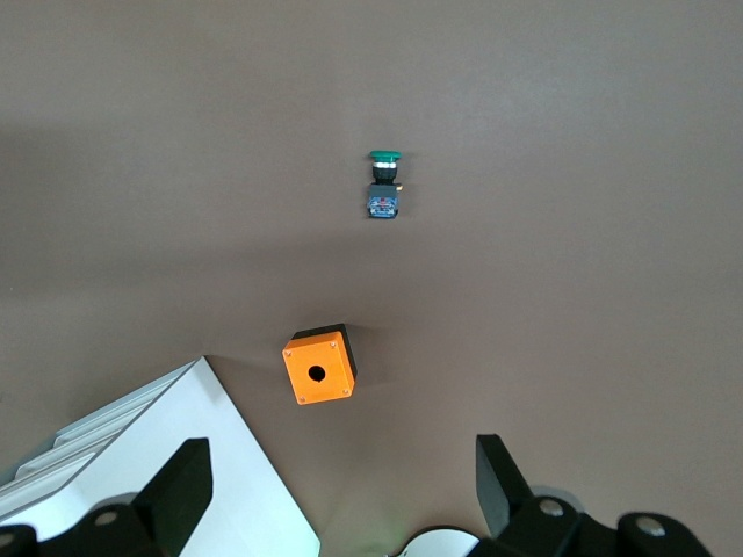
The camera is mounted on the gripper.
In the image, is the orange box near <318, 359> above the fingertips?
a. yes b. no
a.
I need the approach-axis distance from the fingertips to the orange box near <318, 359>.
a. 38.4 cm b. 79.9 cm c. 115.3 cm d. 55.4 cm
a.
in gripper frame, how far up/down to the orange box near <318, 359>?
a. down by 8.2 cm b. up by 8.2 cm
a.
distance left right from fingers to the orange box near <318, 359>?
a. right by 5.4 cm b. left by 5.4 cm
b.
